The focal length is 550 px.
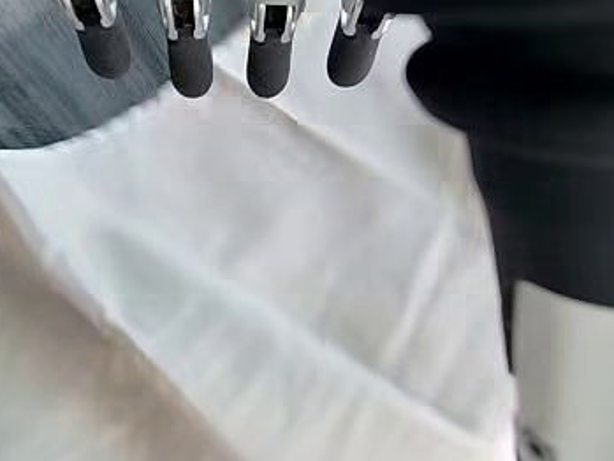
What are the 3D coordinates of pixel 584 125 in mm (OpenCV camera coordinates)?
(26, -10, 55)

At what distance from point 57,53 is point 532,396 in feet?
2.056

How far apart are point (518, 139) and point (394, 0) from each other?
2.0cm

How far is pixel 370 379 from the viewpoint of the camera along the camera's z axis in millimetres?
230

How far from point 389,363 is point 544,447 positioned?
15.9 centimetres

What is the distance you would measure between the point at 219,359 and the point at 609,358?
18.6 cm

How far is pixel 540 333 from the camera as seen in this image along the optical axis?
72 mm

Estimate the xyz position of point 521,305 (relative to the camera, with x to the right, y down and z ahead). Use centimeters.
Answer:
(2.6, 0.9, 7.4)

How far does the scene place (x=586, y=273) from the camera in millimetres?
65

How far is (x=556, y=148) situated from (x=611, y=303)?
19mm

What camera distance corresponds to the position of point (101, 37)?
147mm

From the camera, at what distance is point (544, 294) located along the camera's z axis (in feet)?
0.230

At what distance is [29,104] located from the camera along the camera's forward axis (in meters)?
0.578

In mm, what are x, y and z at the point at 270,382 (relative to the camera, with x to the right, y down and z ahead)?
(-16, 62, 231)

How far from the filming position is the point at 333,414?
0.735 feet

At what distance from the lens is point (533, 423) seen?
0.079 meters

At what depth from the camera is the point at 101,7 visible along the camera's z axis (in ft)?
0.445

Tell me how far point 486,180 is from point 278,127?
0.840 ft
